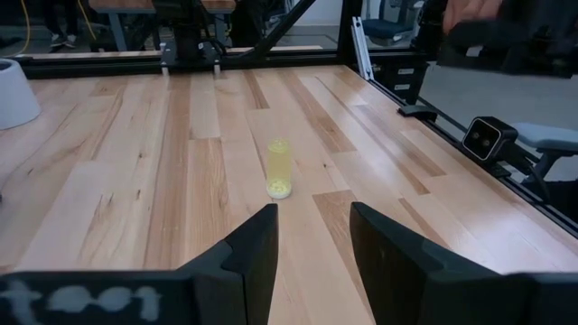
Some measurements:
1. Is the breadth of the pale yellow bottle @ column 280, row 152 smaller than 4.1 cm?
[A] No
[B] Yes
[B]
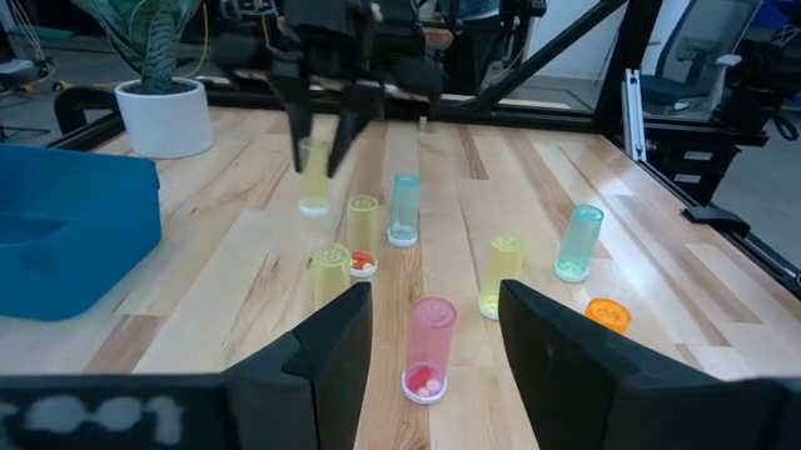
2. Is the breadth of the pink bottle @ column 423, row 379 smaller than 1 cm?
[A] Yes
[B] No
[B]
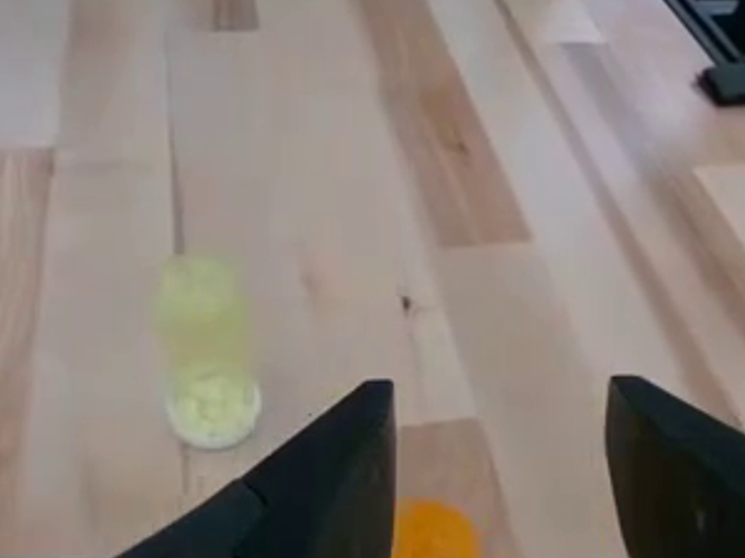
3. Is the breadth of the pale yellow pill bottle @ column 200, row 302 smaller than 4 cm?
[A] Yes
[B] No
[A]
